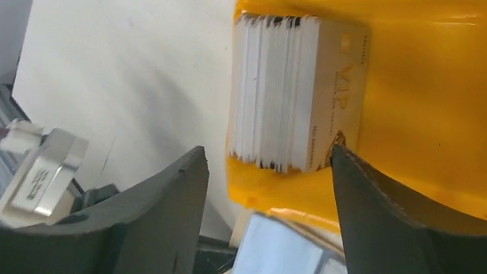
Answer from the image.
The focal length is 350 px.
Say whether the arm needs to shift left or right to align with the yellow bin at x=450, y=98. Right.
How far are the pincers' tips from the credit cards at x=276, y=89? About 2 inches.
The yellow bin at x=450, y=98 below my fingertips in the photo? No.
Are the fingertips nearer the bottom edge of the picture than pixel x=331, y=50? Yes.
